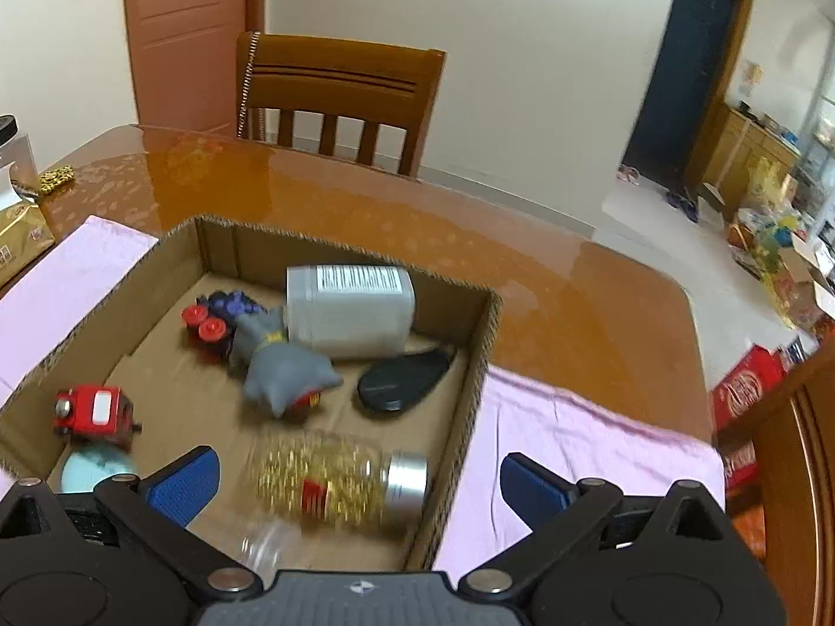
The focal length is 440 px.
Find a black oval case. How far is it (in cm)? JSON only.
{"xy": [406, 381], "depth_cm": 30.0}
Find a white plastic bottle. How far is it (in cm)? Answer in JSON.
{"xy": [350, 311], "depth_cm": 28.3}
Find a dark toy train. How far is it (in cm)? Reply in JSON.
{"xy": [215, 320], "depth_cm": 29.6}
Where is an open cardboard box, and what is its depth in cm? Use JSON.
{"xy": [459, 449], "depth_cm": 21.3}
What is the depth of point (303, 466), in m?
0.220
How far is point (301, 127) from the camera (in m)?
1.900
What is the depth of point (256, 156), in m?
0.545
